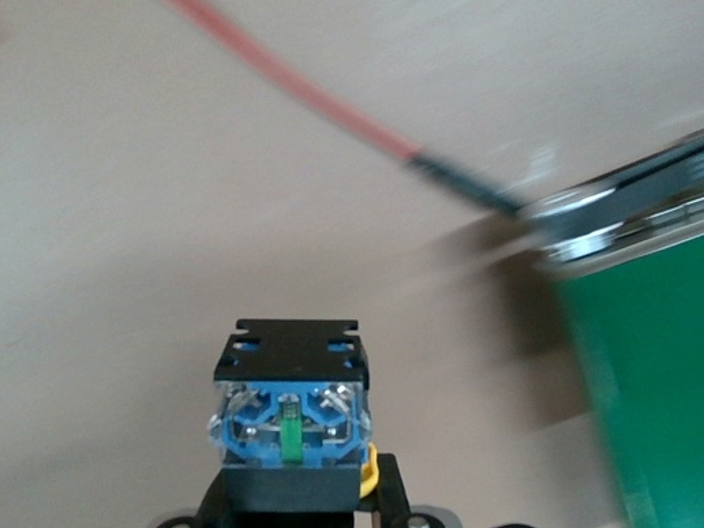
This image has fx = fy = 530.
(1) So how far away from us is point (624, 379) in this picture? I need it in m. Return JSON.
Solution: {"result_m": 0.202}
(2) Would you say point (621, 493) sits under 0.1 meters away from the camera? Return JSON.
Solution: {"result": false}
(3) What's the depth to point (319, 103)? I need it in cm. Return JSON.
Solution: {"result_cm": 23.9}
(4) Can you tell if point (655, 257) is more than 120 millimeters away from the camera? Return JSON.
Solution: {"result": true}
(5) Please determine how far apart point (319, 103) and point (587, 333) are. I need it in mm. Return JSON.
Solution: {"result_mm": 148}
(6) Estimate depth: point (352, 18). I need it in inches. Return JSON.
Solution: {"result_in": 9.2}
